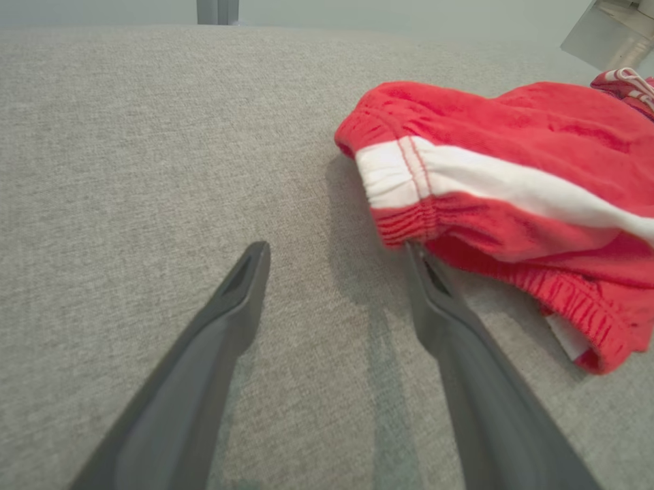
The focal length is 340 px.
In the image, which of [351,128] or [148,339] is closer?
[148,339]

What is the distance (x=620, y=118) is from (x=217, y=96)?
0.805ft

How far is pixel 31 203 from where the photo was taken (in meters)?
0.122

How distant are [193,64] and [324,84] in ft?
0.276

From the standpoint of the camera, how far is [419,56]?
0.291m

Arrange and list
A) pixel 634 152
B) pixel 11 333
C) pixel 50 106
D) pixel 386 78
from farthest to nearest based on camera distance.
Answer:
pixel 386 78 > pixel 634 152 > pixel 50 106 > pixel 11 333

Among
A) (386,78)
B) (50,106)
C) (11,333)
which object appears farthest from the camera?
(386,78)

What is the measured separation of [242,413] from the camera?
0.329ft

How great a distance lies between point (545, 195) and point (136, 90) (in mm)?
197

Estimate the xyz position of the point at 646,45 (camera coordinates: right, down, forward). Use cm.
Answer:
(304.9, -190.0, 290.0)

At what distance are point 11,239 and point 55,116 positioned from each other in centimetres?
7.2

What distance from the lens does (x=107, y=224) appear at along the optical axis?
124mm

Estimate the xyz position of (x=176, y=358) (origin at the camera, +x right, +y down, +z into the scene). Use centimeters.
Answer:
(-3.0, 2.3, 6.6)

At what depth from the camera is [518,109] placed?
0.611ft

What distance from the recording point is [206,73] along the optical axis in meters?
0.199

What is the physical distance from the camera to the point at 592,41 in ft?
8.102

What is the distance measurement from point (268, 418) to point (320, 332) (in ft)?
0.104

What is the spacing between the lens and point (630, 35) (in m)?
2.986

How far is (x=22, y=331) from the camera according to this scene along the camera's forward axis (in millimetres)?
98

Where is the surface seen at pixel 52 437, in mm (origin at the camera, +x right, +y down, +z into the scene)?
(-73, 52, 87)

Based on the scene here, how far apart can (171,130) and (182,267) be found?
0.261ft

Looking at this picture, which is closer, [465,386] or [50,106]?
[465,386]

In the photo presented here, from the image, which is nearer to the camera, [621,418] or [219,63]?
[621,418]
